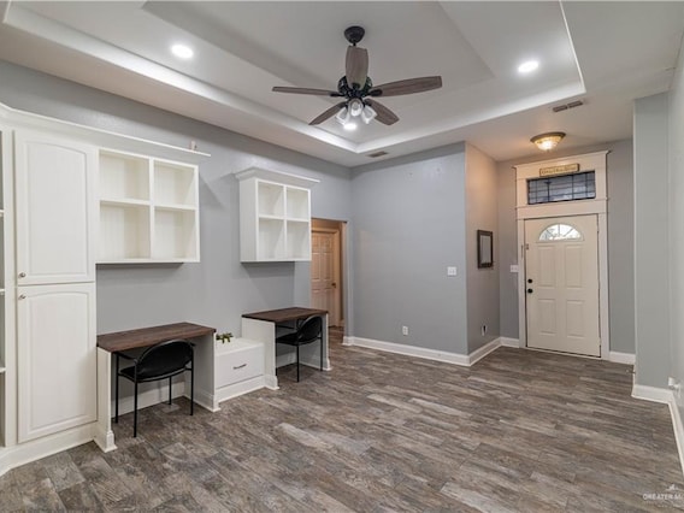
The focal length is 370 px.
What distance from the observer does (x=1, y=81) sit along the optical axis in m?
2.67

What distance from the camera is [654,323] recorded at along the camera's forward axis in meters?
3.57

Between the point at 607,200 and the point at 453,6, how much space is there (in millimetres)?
3959

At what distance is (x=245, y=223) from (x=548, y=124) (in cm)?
369

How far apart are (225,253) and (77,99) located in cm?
196

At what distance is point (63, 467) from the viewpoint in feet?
7.93

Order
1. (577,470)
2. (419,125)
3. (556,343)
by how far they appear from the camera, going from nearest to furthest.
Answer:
(577,470) → (419,125) → (556,343)

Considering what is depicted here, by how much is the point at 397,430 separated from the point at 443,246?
274 cm

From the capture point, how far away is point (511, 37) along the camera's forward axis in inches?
114

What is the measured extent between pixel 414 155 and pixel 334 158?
1.18 metres

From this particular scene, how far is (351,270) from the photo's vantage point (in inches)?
238

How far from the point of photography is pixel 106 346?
9.05 ft

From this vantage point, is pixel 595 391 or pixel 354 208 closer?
pixel 595 391

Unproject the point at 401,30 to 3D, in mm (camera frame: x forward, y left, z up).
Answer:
(2858, -454, 1739)

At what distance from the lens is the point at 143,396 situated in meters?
3.40

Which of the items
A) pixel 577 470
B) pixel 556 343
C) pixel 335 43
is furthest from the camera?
pixel 556 343

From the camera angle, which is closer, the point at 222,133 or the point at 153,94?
the point at 153,94

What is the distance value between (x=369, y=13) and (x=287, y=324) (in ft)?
11.2

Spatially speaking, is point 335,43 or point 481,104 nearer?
point 335,43

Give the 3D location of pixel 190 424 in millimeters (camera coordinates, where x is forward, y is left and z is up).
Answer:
(3095, 1295, -1435)

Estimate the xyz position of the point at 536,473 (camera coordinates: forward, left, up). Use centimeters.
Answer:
(245, -126, -141)

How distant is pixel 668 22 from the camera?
8.12 ft

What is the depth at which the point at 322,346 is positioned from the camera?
4.66 meters
